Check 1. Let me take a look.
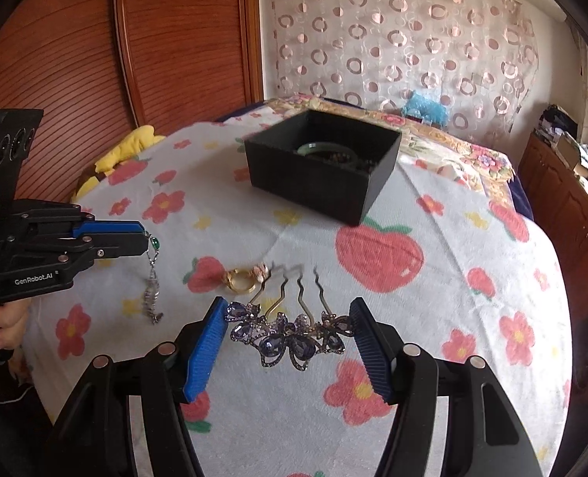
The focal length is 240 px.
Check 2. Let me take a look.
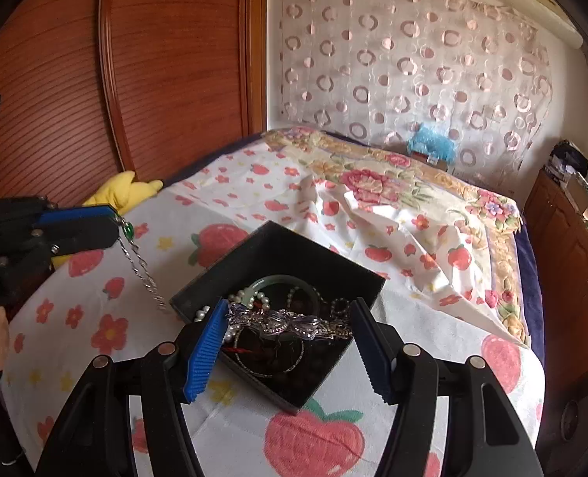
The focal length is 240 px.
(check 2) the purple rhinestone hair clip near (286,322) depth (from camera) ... 10.5 cm
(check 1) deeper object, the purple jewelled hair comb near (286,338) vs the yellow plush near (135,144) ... the yellow plush
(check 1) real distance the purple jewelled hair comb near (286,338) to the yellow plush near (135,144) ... 64.8 cm
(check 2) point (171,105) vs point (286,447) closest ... point (286,447)
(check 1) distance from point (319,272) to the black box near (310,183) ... 7.9 cm
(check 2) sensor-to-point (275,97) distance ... 194.9 cm
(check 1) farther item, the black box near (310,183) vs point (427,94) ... point (427,94)
